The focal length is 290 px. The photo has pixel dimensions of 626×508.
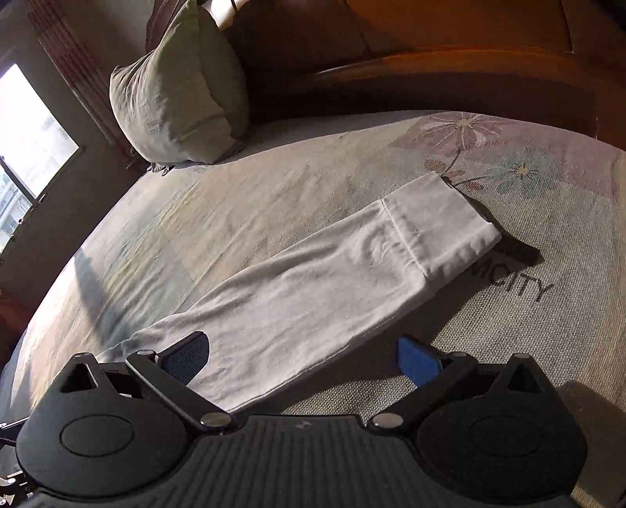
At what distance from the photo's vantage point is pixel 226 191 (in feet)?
1.327

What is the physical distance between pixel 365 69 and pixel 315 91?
4.65 inches

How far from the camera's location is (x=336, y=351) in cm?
15.5

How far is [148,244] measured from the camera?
45.1cm

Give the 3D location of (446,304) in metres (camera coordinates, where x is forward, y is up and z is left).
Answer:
(0.140, -0.019, -0.076)

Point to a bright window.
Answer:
(27, 137)

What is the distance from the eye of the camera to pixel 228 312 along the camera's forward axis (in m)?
0.230

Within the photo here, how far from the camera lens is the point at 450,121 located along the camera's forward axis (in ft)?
0.793

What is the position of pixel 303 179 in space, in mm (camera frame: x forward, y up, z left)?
(302, 96, 0)

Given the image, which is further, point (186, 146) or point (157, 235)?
point (186, 146)

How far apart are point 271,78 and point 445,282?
50.7cm

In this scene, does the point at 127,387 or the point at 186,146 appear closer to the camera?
the point at 127,387

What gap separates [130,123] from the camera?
637 mm

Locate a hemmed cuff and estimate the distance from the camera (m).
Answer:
(442, 223), 0.165 m

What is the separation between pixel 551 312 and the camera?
0.104 meters

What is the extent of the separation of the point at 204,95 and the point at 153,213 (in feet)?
0.886

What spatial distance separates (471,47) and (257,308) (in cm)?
31.3

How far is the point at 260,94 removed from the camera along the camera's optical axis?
0.501m

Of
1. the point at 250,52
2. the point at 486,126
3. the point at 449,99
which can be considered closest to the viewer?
the point at 486,126
